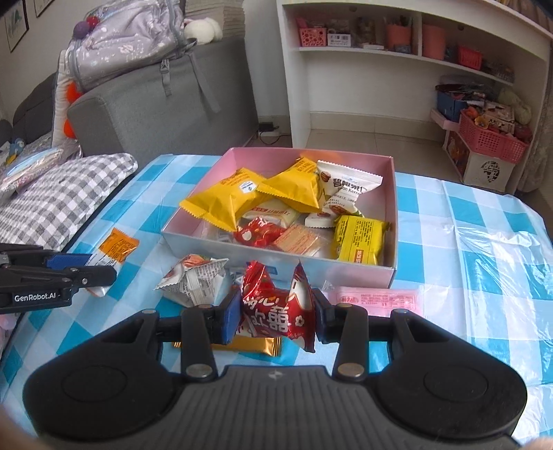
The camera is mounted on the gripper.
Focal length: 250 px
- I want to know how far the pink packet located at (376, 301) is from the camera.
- Approx. 8.0 in.
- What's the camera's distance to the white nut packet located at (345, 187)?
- Approx. 10.5 in.
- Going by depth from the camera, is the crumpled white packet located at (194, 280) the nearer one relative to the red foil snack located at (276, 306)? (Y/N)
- N.
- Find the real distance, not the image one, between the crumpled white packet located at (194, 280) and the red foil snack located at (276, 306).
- Approx. 4.7 in.
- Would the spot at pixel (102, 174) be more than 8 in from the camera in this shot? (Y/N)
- Y.
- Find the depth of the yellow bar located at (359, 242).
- Approx. 9.6 in.
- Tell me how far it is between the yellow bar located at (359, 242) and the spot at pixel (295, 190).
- Approx. 3.6 in.
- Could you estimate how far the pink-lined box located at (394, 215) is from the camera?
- Approx. 9.6 in.
